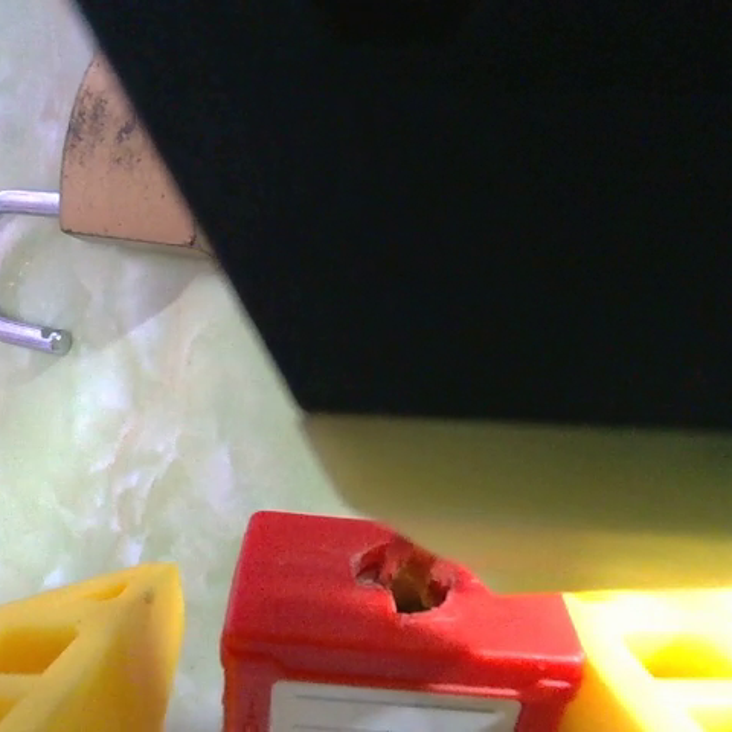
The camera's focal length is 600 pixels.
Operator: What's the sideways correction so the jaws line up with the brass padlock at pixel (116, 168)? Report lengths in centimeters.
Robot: Around 4.9 cm to the left.
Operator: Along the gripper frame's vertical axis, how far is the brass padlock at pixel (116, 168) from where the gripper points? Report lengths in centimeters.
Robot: Go 4.7 cm up.
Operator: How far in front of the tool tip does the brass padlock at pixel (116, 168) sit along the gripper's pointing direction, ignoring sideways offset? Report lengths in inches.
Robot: 2.4 in ahead.
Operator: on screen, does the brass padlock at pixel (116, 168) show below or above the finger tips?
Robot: In the image, the brass padlock at pixel (116, 168) is above the finger tips.
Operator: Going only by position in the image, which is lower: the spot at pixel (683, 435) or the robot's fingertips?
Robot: The robot's fingertips are lower in the image.
